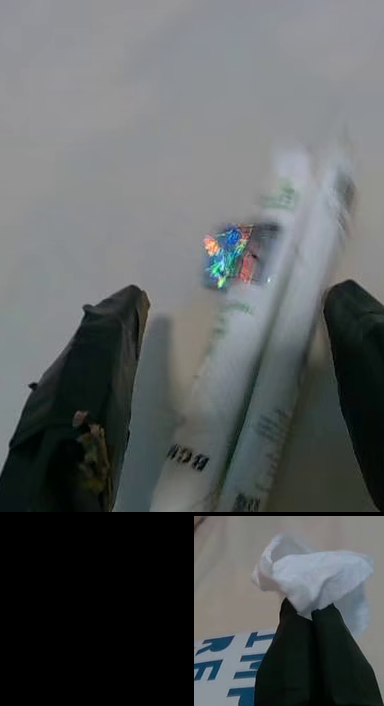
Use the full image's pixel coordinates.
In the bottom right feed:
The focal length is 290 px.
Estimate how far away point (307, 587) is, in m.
0.086
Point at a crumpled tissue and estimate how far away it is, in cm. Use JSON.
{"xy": [314, 574], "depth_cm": 9.1}
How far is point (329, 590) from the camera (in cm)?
9.0
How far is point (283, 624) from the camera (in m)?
0.081
